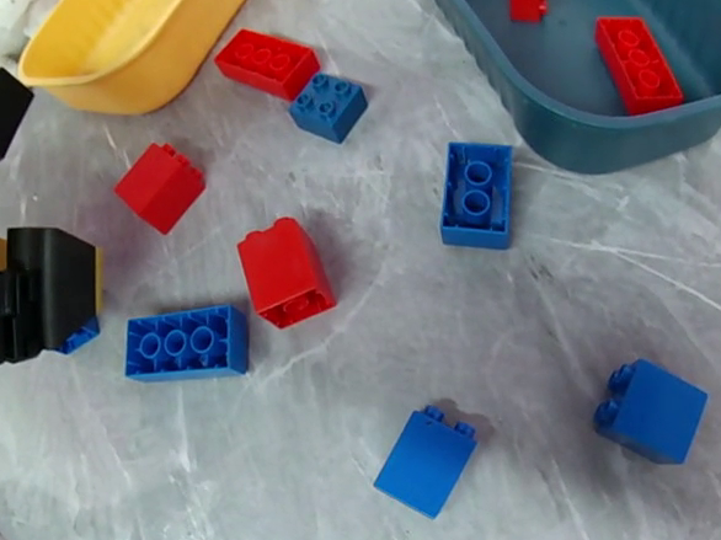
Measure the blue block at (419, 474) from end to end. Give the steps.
Physical size ~ 4.0 cm
Edge pixels: (403, 504), (448, 422)
Apparent size = sqrt((448 - 403)**2 + (504 - 422)**2) = 94 px
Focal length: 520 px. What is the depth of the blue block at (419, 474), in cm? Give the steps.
Distance from the camera = focal length * physical size / apparent size = 520 * 4.0 / 94 = 22.1 cm
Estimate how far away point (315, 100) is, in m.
0.276
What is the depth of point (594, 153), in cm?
20.7
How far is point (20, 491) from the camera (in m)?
0.295
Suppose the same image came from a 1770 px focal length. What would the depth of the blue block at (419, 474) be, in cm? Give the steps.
Distance from the camera = focal length * physical size / apparent size = 1770 * 4.0 / 94 = 75.3 cm
